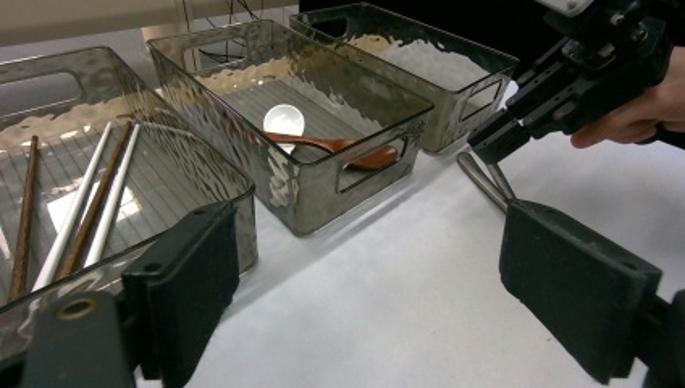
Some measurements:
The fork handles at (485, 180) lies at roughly fourteen inches from the camera.
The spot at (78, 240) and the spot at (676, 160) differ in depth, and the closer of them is the spot at (78, 240).
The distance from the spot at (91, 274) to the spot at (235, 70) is thirteen inches.
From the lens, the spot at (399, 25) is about twenty inches away.
